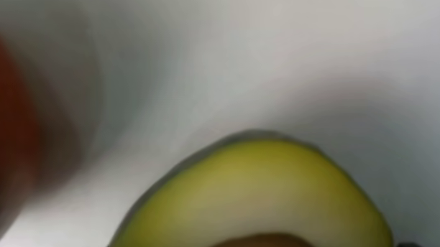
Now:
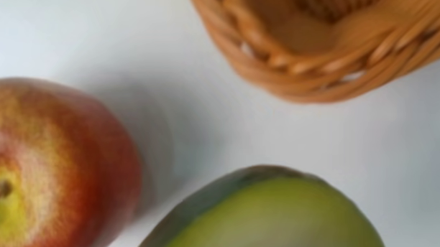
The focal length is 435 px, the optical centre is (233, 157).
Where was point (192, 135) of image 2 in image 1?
[136, 63]
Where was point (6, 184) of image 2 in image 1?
out of view
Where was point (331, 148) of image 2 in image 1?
[365, 68]
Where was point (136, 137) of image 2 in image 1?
[47, 72]
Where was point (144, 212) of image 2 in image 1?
[76, 189]
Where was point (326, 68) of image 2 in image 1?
out of view
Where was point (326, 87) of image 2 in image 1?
out of view
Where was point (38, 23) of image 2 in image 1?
out of view
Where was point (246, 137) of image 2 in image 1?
[224, 61]
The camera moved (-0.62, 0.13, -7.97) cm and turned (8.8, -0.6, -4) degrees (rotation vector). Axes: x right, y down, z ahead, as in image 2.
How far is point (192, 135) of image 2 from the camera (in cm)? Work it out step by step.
Match in image 1: (136, 63)
Lens distortion: small
Without the rotation = (136, 63) rotated by (-8.8, 0.6, 4) degrees = (147, 125)
Shift in x = 147 - 192 = -45 px
Pixels from centre = 147 - 233 = -86 px
Depth = (focal length * move right - pixels from centre * move ahead) / shift = (435 * (-0.62) - (-86) * (-7.97)) / (-45) = (-269.7 - 685.42) / (-45) = -955.12 / (-45) = 21.2 cm
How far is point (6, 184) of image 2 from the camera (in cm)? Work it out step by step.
Match in image 1: out of view, so can't triangulate
Depth ≈ 15.5 cm
